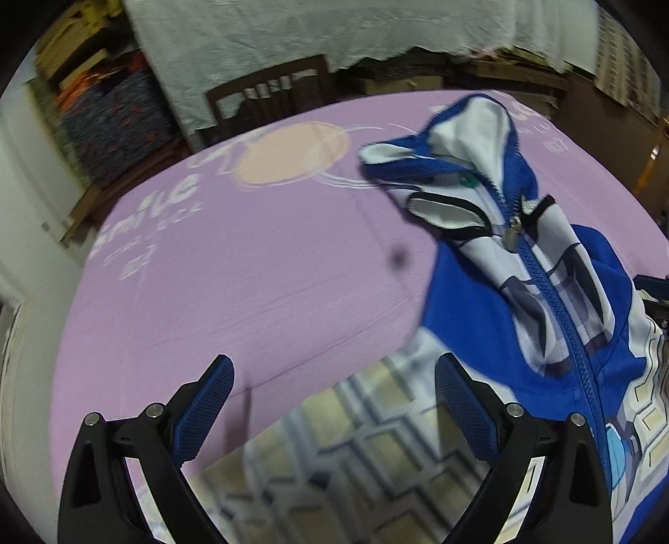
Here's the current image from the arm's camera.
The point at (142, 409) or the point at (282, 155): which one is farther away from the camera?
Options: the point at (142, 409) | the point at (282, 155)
the point at (282, 155)
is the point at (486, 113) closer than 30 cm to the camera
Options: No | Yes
Yes
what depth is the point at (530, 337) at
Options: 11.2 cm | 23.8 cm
11.2 cm
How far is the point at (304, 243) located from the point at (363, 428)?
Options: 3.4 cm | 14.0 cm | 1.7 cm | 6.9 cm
14.0 cm
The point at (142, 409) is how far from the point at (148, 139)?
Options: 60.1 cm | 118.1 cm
118.1 cm
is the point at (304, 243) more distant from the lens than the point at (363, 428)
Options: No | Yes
Yes
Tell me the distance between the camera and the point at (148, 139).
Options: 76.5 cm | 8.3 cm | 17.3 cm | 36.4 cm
76.5 cm
